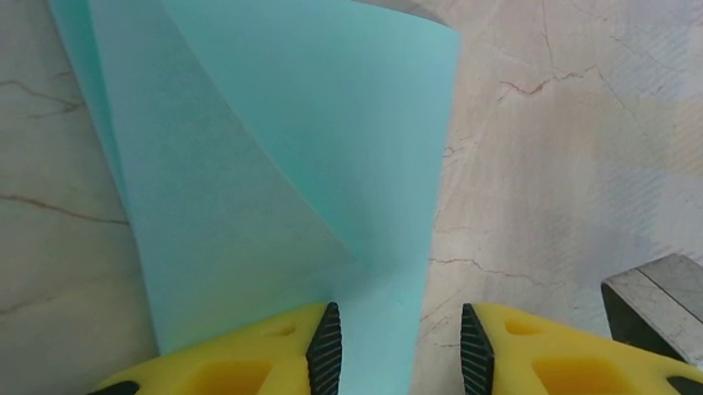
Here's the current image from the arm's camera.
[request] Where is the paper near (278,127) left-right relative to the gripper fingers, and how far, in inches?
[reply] Relative to the jaws, the side-to-side position of the paper near (278,127) is 0.8 in to the left.
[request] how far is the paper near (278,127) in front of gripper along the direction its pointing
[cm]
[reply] Depth-wise, along the approach, the paper near (278,127) lies in front of the fingers by 1.1 cm.
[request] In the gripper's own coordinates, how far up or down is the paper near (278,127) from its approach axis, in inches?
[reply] In the gripper's own frame, the vertical correction needed to align with the paper near (278,127) is 1.4 in up.
